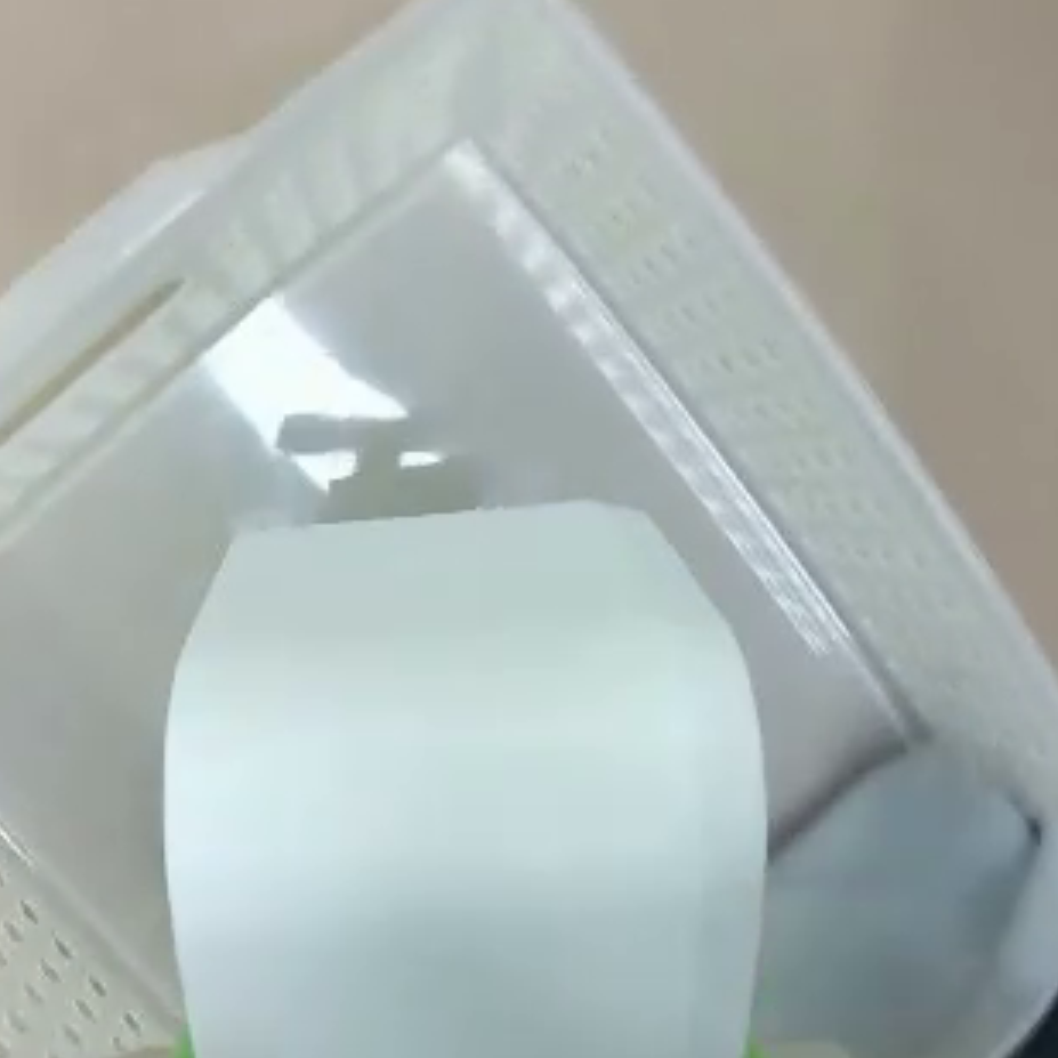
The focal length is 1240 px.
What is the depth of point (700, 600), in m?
0.098
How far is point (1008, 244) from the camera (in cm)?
27.6
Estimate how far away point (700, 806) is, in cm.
8.8
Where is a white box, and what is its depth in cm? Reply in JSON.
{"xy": [460, 847], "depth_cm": 8.7}
